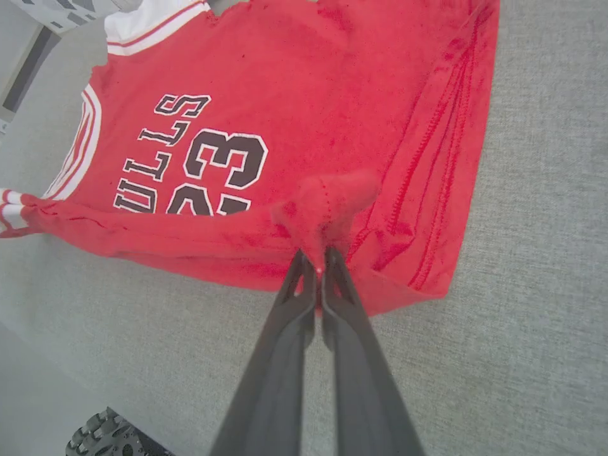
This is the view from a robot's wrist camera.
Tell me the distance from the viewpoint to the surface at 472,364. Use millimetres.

Around 152 millimetres

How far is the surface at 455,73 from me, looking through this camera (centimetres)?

Around 18.8 centimetres

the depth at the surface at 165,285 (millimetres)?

Around 253 millimetres

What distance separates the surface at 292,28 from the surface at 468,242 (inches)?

Around 8.5 inches

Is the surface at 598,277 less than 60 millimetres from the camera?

No

